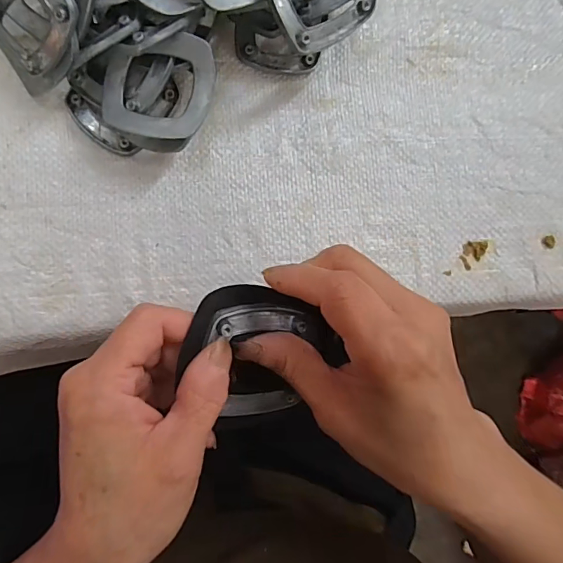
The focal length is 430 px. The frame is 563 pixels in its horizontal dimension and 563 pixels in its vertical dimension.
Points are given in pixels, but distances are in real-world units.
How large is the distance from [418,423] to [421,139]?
0.185 meters

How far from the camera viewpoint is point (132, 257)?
0.246 metres

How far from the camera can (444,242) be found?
294mm

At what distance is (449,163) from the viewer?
29.2 centimetres

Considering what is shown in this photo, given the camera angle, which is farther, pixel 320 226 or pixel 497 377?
pixel 497 377

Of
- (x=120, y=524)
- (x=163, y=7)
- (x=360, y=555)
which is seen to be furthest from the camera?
(x=360, y=555)

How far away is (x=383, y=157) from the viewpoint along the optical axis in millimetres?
283

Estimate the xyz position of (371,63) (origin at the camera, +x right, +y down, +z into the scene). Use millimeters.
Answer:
(56, -142, 277)

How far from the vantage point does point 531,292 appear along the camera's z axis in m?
0.311

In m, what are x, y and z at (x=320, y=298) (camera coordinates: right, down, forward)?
(0.014, 0.005, 0.177)

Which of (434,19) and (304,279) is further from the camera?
(434,19)

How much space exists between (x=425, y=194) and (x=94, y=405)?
0.231 m

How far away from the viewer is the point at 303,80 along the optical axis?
0.875 feet

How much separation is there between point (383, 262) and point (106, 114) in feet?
0.621

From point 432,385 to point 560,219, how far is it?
19.6 centimetres

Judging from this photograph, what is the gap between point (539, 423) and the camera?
44.77 inches

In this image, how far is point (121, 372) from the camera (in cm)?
17.1

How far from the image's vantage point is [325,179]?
27.4cm

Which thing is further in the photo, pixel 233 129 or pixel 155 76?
pixel 233 129

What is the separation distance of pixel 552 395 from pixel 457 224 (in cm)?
98.7

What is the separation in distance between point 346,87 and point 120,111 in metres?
0.144

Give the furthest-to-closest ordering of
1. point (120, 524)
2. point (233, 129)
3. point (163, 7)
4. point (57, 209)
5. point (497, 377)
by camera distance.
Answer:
1. point (497, 377)
2. point (233, 129)
3. point (57, 209)
4. point (163, 7)
5. point (120, 524)

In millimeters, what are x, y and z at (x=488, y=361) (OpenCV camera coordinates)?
(456, 171, 1100)
